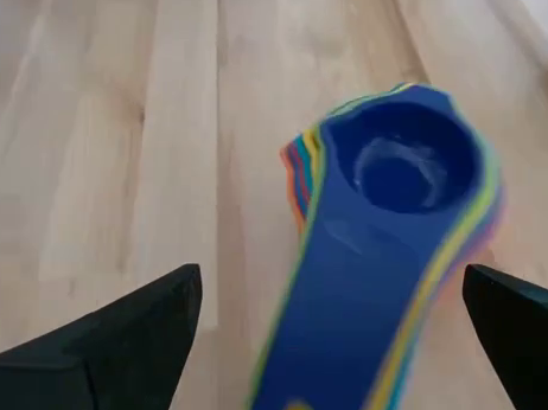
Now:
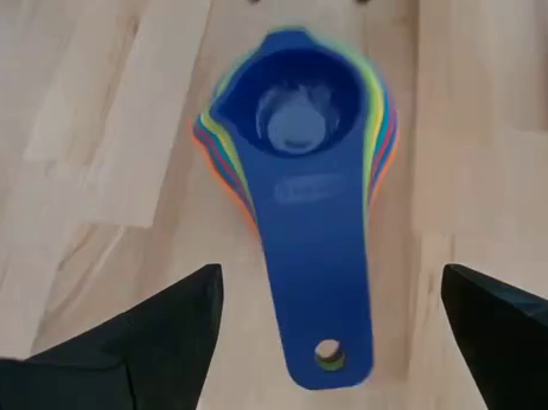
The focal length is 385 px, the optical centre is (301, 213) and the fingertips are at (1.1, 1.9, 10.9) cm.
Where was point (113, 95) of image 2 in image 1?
[134, 189]
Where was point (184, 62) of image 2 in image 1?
[205, 142]
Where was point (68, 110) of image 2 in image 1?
[83, 214]
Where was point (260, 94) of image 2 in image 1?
[369, 139]
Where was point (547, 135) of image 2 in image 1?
out of view
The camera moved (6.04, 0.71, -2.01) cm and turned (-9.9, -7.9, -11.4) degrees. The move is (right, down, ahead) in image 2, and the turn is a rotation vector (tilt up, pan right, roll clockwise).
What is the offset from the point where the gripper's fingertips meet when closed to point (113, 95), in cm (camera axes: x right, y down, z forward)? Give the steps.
Match in image 1: (134, 189)
Lens distortion: small
With the camera's turn undone = (134, 189) rotated by (9.9, 7.9, 11.4) degrees = (204, 97)
Parallax in x = 204 − 113 = 91 px
Pixels from centre = 204 − 301 = -97 px
Depth = (focal length × move right − pixels from centre × move ahead) / parallax = (385 × 6.04 − (-97) × (-2.01)) / 91 = (2325.4 − 194.97) / 91 = 2130.43 / 91 = 23.4 cm
Right of the camera ≈ -11.6 cm
Down from the camera ≈ -7.3 cm
From the fingertips = (right, down, depth) − fingertips = (-11.6, -7.3, 23.4) − (1.1, 1.9, 10.9) = (-12.7, -9.2, 12.5) cm
Is that point where the fingertips would close? no
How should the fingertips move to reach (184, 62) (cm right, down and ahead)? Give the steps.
Match in image 1: (205, 142)
Lens distortion: small
With the camera's turn undone = (205, 142) rotated by (9.9, 7.9, 11.4) degrees = (279, 60)
Parallax in x = 279 − 184 = 95 px
Pixels from centre = 279 − 301 = -22 px
Depth = (focal length × move right − pixels from centre × move ahead) / parallax = (385 × 6.04 − (-22) × (-2.01)) / 95 = (2325.4 − 44.22) / 95 = 2281.18 / 95 = 24.0 cm
Right of the camera = (x − centre x) × depth / focal length = (184 − 301) × 24.0 / 385 = -7.3 cm
Down from the camera = (y − centre y) × depth / focal length = (62 − 213) × 24.0 / 385 = -9.4 cm
From the fingertips = (right, down, depth) − fingertips = (-7.3, -9.4, 24.0) − (1.1, 1.9, 10.9) = (-8.4, -11.3, 13.1) cm
Is that point where the fingertips would close? no
